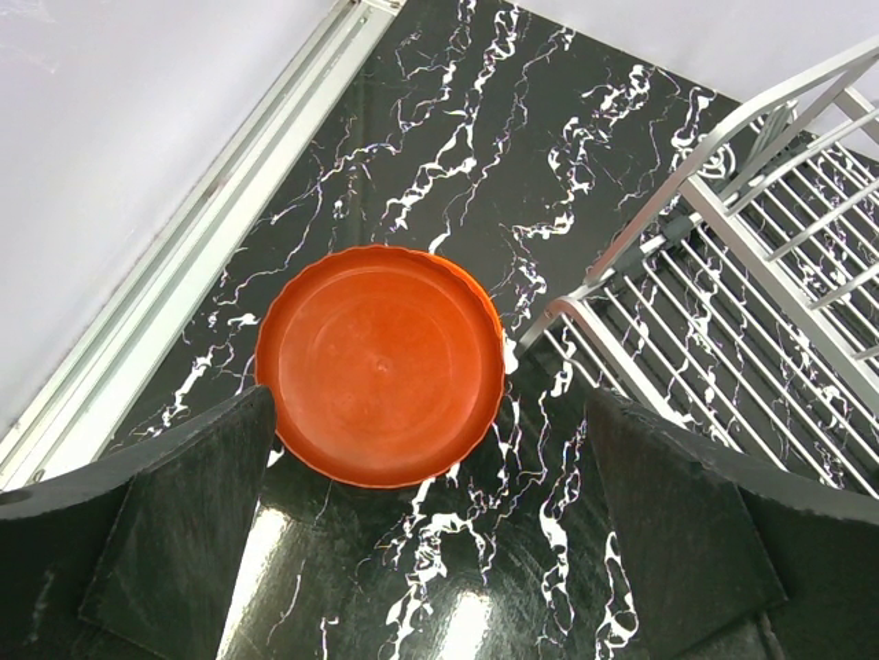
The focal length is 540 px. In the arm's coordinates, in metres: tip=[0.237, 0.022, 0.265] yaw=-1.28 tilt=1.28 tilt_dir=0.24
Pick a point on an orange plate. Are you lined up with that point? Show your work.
Orange plate: at (379, 344)
Going straight down, the gripper lands at: (382, 504)
Error right in the picture ≈ -0.009 m
Error up in the picture ≈ 0.112 m
Picture right, in the arm's axes = (cos(yaw), sin(yaw)) = (cos(-1.28), sin(-1.28)) = (0.287, -0.958)
Picture up, in the arm's axes = (-sin(yaw), cos(yaw)) = (0.958, 0.287)
Move = error right × picture right + error up × picture up = -0.009 × (0.287, -0.958) + 0.112 × (0.958, 0.287) = (0.105, 0.041) m
New position = tip + move = (0.237, 0.022) + (0.105, 0.041) = (0.342, 0.063) m
Distance to move = √(0.105² + 0.041²) = 0.113 m
Lined up (within 0.02 m)? 0.113 ≥ 0.02, so no
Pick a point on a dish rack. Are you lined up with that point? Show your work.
Dish rack: at (724, 312)
Going straight down, the gripper lands at: (382, 504)
Error right in the picture ≈ 0.306 m
Error up in the picture ≈ 0.176 m
Picture right, in the arm's axes = (cos(yaw), sin(yaw)) = (cos(-1.28), sin(-1.28)) = (0.287, -0.958)
Picture up, in the arm's axes = (-sin(yaw), cos(yaw)) = (0.958, 0.287)
Move = error right × picture right + error up × picture up = 0.306 × (0.287, -0.958) + 0.176 × (0.958, 0.287) = (0.256, -0.243) m
New position = tip + move = (0.237, 0.022) + (0.256, -0.243) = (0.493, -0.221) m
Distance to move = √(0.256² + (-0.243)²) = 0.353 m
Lined up (within 0.02 m)? 0.353 ≥ 0.02, so no
